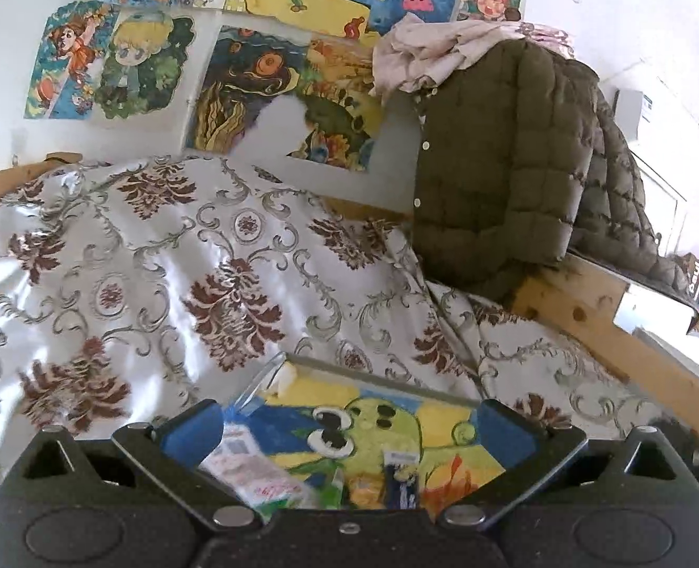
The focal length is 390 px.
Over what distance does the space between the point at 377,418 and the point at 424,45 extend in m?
0.881

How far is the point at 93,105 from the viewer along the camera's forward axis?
0.871 m

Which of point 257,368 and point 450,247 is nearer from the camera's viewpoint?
point 257,368

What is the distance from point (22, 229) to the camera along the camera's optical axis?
51.2 cm

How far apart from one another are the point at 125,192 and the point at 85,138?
469 millimetres

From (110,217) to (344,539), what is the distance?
2.344 feet

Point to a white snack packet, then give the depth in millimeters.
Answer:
(256, 477), 340 millimeters

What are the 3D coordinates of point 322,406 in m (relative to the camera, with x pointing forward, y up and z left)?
(0.502, -0.162, 0.035)

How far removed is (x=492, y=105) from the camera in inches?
30.15

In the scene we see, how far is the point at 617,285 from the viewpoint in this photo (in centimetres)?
57.5

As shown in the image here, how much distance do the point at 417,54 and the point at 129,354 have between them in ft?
3.080

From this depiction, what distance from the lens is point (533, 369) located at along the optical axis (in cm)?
57.2

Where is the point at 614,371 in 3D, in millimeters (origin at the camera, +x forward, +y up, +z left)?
(511, -133, -422)

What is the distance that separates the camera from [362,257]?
30.13 inches

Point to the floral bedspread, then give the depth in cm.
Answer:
[162, 271], 56.6 cm

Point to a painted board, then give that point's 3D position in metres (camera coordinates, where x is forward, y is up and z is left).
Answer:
(388, 409), at (0.513, -0.169, -0.052)

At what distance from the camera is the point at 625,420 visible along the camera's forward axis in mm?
427

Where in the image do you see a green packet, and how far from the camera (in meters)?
(332, 493), 0.364 meters

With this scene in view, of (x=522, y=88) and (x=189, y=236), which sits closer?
(x=189, y=236)

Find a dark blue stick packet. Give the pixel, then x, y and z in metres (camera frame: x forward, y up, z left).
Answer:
(402, 482), at (0.373, -0.208, -0.056)

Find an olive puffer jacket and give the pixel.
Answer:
(519, 166)

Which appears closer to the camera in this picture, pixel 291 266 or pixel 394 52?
pixel 291 266

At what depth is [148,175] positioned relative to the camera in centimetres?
71.3
